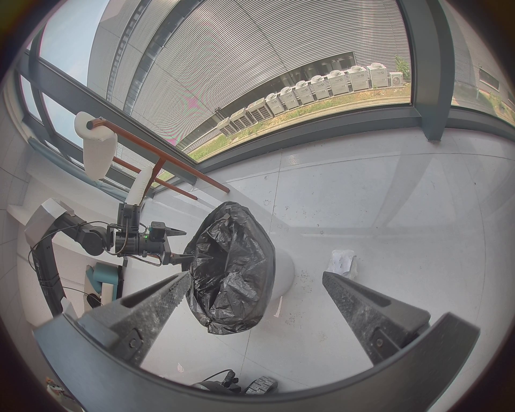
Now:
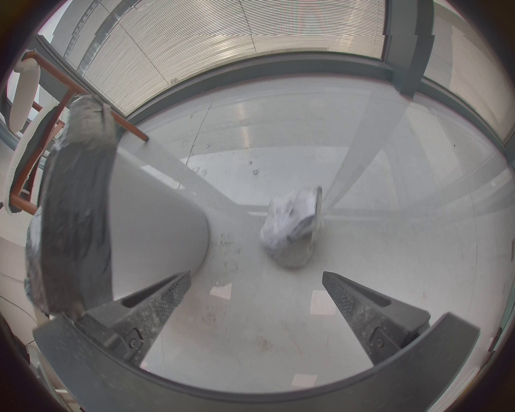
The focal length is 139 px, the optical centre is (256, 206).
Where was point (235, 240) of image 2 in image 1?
[311, 273]
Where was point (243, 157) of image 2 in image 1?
[313, 218]
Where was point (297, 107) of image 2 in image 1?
[348, 176]
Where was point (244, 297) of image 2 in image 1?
[315, 306]
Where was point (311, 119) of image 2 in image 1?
[358, 187]
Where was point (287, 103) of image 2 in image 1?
[340, 171]
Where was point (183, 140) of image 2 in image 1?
[263, 198]
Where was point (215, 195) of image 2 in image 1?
[296, 244]
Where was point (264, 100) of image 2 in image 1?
[322, 168]
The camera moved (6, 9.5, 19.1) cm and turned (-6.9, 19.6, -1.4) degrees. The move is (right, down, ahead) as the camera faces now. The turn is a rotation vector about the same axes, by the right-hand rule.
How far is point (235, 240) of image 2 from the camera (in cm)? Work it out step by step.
Match in image 1: (311, 273)
Lens distortion: too large to triangulate
Estimated depth ≈ 25.1 cm
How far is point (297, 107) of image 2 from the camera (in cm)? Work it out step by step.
Match in image 1: (348, 176)
Lens distortion: too large to triangulate
Estimated depth ≈ 29.8 cm
